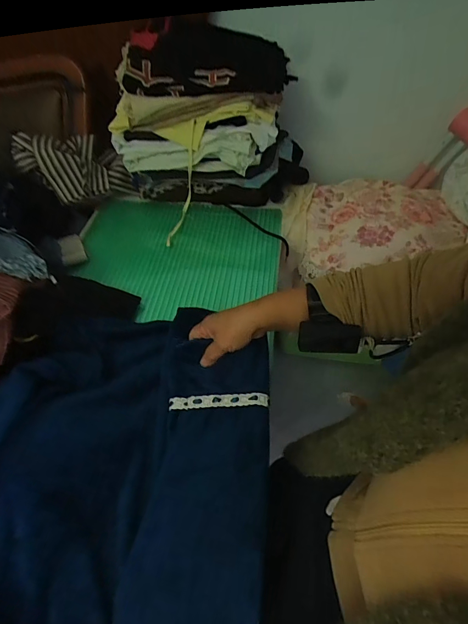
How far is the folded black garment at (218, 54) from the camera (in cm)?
62.9
